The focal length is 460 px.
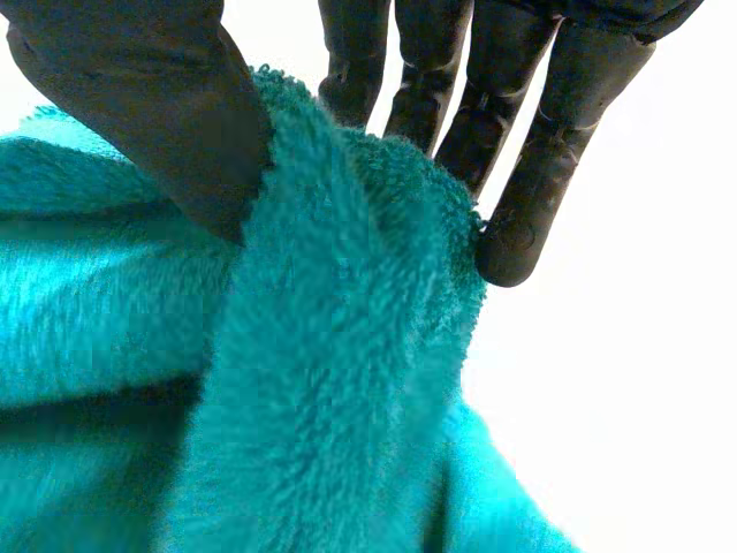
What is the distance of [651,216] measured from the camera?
1.852ft

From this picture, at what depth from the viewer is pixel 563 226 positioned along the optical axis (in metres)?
0.616

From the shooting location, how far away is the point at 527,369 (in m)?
0.525

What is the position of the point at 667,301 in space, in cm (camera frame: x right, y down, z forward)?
(38.9, 3.7, 57.7)

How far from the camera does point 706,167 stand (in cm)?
52.9

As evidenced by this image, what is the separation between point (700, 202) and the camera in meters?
0.537

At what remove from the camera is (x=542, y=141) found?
4.75 inches

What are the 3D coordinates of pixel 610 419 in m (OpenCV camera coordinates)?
(0.285, 0.170, 0.520)

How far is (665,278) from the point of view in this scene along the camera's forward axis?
22.56 inches

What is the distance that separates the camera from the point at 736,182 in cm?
52.3

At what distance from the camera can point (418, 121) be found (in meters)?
0.144

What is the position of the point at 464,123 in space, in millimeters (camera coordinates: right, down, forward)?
(30, -45, 137)
